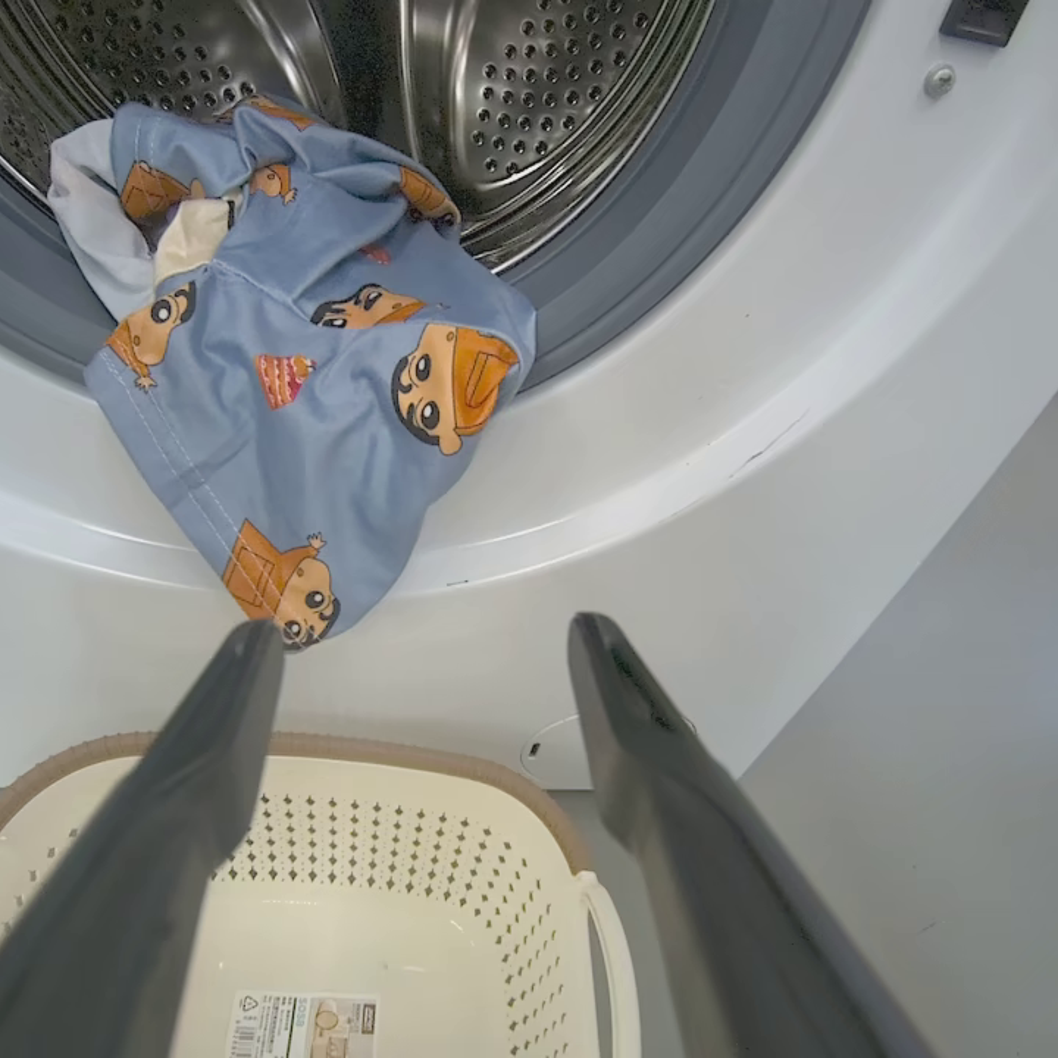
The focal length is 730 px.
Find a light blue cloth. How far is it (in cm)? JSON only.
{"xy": [312, 369], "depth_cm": 24.0}
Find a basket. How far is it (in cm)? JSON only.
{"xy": [404, 894], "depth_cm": 43.1}
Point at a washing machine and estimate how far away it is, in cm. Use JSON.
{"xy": [829, 203], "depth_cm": 22.5}
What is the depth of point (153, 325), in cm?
23.4
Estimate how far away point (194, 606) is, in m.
0.315
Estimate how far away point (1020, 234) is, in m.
0.216
